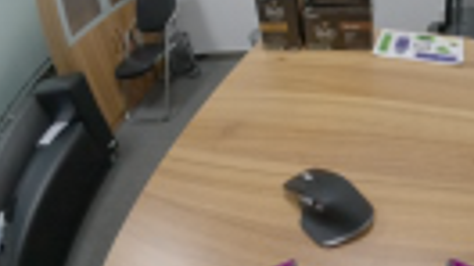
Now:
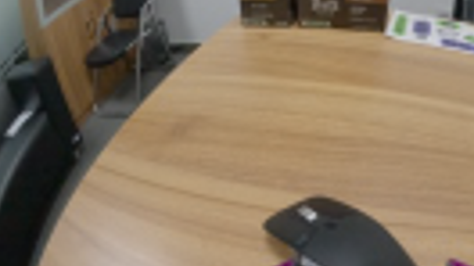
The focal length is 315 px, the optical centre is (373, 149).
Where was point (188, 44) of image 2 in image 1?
[213, 54]
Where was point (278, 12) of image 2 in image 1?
[290, 40]
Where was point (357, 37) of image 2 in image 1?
[350, 57]
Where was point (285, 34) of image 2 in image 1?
[297, 56]
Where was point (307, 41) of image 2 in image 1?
[313, 62]
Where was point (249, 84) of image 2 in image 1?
[273, 97]
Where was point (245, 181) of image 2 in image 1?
[274, 160]
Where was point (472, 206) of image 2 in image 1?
[413, 171]
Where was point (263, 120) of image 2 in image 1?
[284, 122]
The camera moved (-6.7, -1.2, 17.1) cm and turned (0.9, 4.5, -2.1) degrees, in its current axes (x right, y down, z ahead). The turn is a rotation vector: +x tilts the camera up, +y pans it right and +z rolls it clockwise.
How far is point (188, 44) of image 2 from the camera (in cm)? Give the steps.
In image 1: (213, 54)
Lens distortion: too large to triangulate
Depth ~ 189.4 cm
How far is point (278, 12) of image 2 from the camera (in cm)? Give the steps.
In image 1: (290, 40)
Lens distortion: too large to triangulate
Depth ~ 47.5 cm
